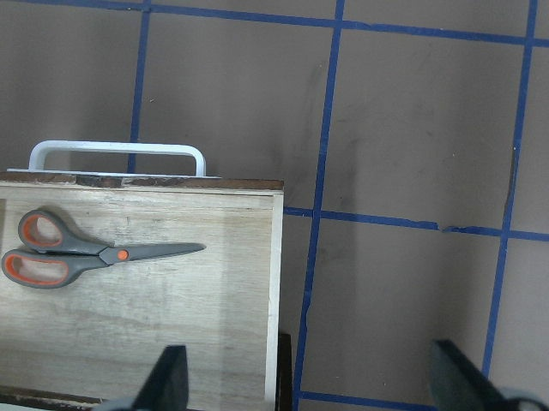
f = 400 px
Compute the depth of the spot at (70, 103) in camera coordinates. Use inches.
20.1in, roughly.
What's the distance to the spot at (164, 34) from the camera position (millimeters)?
Close to 503mm.
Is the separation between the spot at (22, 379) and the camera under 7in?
no
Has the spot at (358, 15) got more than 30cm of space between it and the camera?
yes
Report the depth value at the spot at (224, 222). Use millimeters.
399mm.
